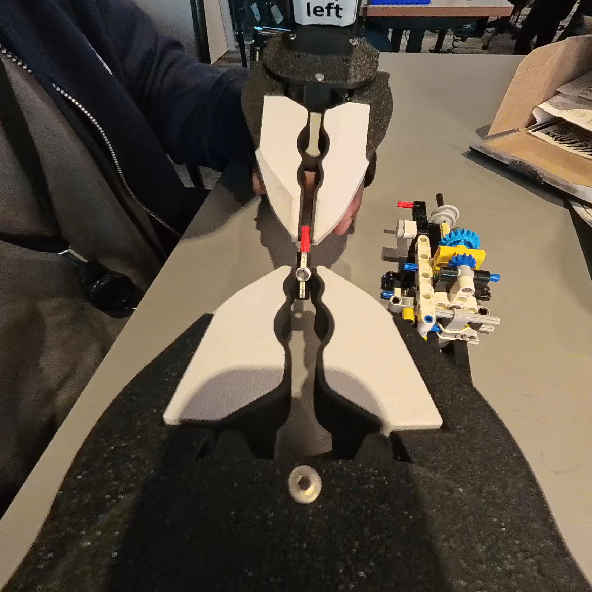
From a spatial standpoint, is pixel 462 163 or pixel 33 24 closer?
pixel 33 24

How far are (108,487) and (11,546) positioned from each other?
0.151m

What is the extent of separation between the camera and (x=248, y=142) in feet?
0.988

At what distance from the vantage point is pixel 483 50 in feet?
9.289

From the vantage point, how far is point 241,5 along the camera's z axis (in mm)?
3008

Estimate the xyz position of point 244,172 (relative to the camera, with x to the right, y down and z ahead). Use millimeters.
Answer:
(-58, -142, 319)

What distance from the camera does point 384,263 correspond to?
22.7 cm

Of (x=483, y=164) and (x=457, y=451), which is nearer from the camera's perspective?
(x=457, y=451)

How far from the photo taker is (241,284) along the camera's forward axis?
223 millimetres

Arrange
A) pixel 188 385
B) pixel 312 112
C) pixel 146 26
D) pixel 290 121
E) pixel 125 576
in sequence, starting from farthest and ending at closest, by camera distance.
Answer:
pixel 146 26 > pixel 312 112 > pixel 290 121 > pixel 188 385 > pixel 125 576

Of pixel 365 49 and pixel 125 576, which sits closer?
pixel 125 576

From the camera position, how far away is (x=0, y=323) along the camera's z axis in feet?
0.548

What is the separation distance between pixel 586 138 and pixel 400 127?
21.7 cm

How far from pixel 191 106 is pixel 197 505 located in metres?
0.364

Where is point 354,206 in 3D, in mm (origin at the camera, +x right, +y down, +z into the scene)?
(39, -60, 183)

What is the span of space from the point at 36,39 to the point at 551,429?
0.404 metres

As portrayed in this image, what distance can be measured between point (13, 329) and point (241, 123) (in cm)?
26.0

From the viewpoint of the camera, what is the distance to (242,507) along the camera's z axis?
0.048 m

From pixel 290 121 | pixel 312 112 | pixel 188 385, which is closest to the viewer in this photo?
pixel 188 385

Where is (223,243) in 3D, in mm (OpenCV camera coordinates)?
(-63, -48, 250)

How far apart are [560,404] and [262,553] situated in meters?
0.197

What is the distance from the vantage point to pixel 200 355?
0.265 feet

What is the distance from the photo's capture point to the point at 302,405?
0.168m
